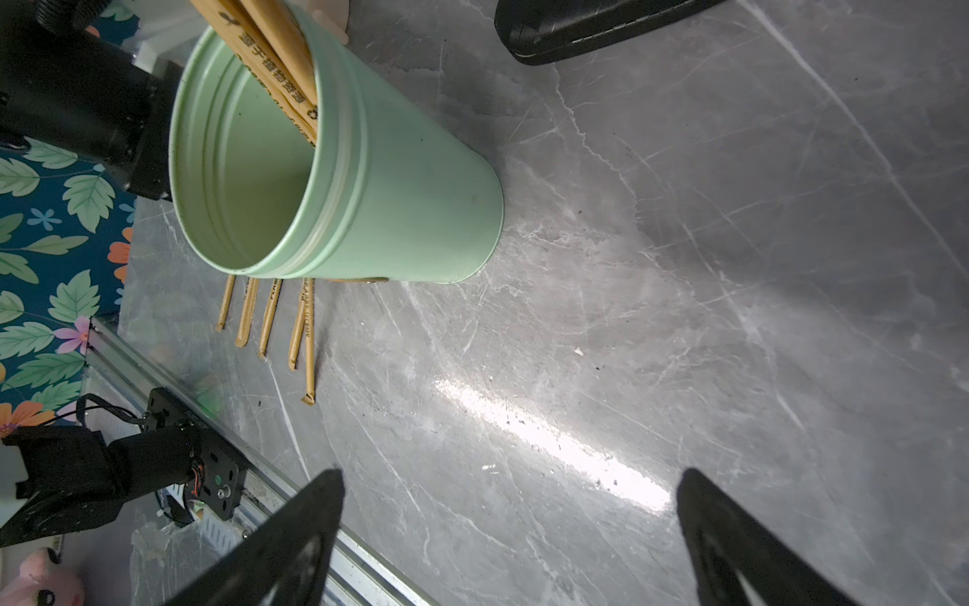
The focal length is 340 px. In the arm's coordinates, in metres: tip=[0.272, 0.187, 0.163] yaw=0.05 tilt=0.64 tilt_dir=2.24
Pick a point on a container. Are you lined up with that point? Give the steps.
Container: pixel (385, 203)
Going straight down, the gripper lands at: (589, 385)
Offset right in the picture ≈ -0.067 m
Offset up in the picture ≈ 0.090 m
Picture right, in the arm's axes = (cos(yaw), sin(yaw)) = (cos(0.05), sin(0.05)) = (0.999, 0.050)
Picture up, in the arm's axes = (-sin(yaw), cos(yaw)) = (-0.050, 0.999)
Move = offset right × picture right + offset up × picture up = -0.067 × (0.999, 0.050) + 0.090 × (-0.050, 0.999) = (-0.071, 0.087) m
Target = tip + move = (0.272, 0.187) + (-0.071, 0.087) = (0.201, 0.274) m
Distance to move = √((-0.071)² + 0.087²) = 0.112 m
Lined up (within 0.02 m)? 0.112 ≥ 0.02, so no
